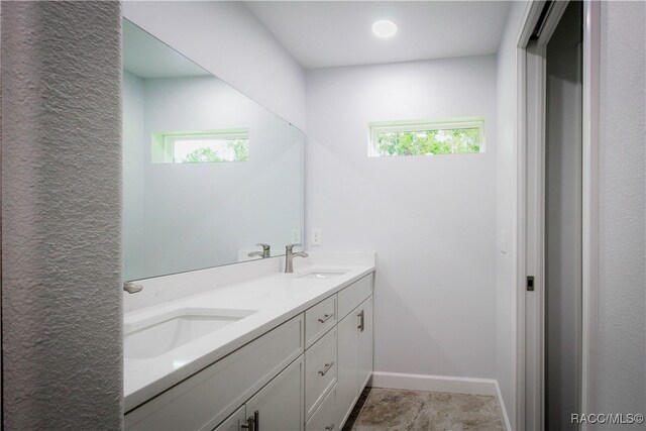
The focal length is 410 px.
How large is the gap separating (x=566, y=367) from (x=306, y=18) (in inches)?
92.2

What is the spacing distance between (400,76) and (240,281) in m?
1.92

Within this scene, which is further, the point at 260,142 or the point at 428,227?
the point at 428,227

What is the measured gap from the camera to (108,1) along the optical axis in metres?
0.48

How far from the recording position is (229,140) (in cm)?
209

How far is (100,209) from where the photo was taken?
0.46m

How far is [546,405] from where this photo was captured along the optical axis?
6.63 ft

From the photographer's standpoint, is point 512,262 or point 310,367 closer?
point 310,367

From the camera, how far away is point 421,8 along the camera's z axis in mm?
2281

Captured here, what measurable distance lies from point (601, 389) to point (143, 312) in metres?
1.30

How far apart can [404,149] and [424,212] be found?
517mm

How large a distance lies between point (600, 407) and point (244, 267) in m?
1.74

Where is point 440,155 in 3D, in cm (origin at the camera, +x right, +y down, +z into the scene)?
(85, -43, 291)

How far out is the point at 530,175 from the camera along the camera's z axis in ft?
6.25

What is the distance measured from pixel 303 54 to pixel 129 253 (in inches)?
80.7

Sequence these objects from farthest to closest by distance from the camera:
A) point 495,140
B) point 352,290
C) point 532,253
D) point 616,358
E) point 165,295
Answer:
point 495,140 → point 352,290 → point 532,253 → point 165,295 → point 616,358

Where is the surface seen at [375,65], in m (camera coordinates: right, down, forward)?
(0.40, -1.14, 3.06)

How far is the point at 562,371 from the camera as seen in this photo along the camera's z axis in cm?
198

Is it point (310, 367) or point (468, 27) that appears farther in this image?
point (468, 27)

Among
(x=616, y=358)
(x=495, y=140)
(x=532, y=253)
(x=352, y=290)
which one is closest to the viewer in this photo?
(x=616, y=358)

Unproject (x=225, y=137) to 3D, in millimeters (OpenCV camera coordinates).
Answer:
(-492, -393, 2049)

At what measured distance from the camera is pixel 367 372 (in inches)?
111

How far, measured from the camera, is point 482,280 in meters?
2.84
